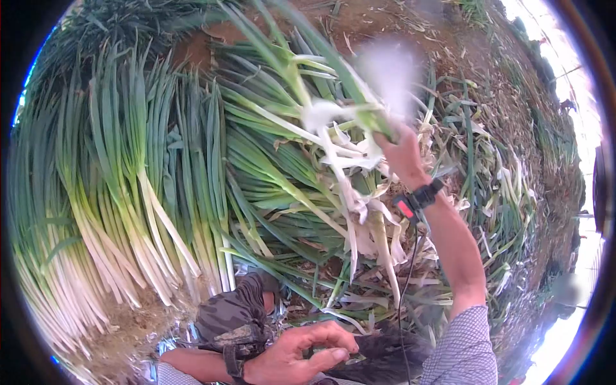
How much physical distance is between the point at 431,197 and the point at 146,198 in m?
0.680

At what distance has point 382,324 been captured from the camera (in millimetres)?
561

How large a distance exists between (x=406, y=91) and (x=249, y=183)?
76.9 cm

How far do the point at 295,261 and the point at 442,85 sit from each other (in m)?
1.118

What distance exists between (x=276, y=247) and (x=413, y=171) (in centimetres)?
52.1

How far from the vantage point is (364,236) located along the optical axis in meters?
0.579

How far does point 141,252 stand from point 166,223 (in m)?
0.129

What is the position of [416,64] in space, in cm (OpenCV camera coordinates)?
(58.1, -68.0, 77.0)

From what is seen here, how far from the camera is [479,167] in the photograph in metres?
0.697

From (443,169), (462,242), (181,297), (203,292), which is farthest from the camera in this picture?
(443,169)

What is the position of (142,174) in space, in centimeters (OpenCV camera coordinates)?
(-46.3, -4.9, 41.0)

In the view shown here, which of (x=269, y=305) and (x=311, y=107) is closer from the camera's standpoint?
(x=311, y=107)

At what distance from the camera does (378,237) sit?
1.819 feet

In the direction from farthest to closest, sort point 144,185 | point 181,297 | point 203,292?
point 203,292, point 181,297, point 144,185

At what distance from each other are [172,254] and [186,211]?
155mm

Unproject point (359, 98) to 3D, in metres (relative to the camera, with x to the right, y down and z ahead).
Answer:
(0.102, -0.181, 0.346)

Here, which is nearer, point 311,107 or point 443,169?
point 311,107

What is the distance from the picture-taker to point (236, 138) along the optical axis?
2.061 ft

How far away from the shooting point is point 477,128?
0.692 meters

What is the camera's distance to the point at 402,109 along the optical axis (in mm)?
695

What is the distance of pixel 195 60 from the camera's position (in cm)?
63.0

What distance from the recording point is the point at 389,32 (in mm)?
788

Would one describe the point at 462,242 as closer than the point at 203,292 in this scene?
Yes
